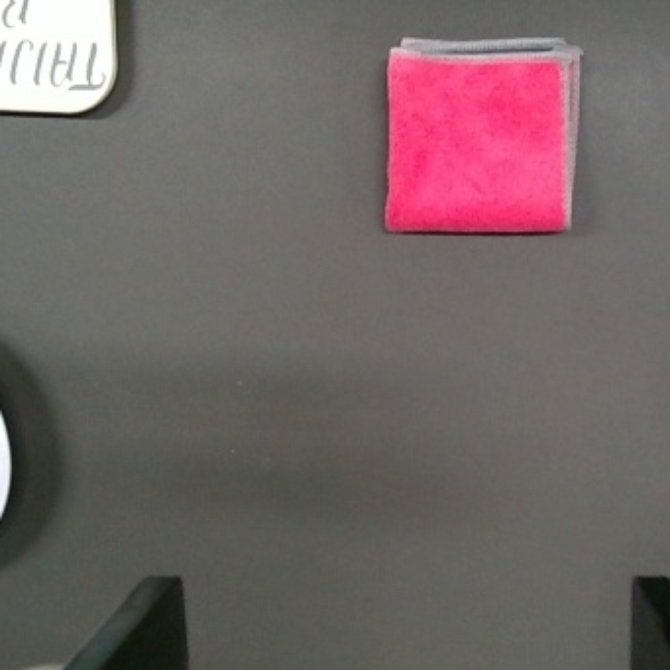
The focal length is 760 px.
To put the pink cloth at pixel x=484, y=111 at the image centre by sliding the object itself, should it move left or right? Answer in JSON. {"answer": "left"}
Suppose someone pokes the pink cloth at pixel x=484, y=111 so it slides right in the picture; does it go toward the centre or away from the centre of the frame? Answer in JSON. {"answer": "away from the centre"}
